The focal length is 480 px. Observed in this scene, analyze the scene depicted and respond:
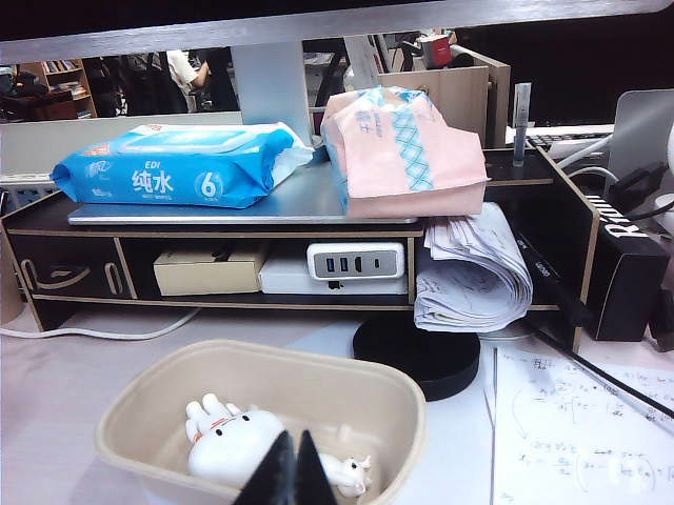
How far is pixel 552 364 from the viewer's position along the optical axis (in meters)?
0.374

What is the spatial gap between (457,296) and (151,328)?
0.290 metres

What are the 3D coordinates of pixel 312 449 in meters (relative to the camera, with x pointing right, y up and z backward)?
(-0.006, -0.037, -0.089)

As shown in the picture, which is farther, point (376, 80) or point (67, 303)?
point (376, 80)

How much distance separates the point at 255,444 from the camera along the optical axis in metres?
0.275

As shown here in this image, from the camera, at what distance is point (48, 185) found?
62.9 centimetres

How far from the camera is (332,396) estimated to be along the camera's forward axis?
0.321 m

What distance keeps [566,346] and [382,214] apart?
0.613 ft

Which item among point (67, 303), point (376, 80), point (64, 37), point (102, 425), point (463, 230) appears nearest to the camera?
point (102, 425)

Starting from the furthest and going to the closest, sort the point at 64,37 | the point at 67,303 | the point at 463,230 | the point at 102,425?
the point at 67,303
the point at 64,37
the point at 463,230
the point at 102,425

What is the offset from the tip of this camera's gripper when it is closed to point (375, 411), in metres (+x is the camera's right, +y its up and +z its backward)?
(0.030, -0.067, -0.214)

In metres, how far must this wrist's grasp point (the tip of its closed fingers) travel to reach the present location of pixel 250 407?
0.263

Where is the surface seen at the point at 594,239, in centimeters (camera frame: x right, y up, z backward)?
(17.9, 0.8, -34.2)

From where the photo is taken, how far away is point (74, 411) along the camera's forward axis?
361 millimetres

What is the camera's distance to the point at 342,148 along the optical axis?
0.358m

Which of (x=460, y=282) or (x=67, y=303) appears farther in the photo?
(x=67, y=303)

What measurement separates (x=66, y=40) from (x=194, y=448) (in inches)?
13.86

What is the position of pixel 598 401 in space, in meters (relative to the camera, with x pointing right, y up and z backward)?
(0.178, -0.105, -0.336)

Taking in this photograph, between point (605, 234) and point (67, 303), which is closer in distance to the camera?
point (605, 234)

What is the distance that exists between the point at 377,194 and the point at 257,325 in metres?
0.191

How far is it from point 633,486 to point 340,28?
1.201 feet

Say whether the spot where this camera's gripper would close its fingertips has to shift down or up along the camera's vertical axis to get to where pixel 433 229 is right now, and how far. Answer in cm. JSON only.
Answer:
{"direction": "up", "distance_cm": 5.3}

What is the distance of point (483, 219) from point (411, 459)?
0.633ft

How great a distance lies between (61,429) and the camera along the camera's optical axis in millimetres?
345

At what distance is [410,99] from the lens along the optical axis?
1.345ft

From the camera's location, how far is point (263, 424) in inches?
11.38

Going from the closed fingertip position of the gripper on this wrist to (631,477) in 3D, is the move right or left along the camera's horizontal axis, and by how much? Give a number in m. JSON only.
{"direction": "right", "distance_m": 0.176}
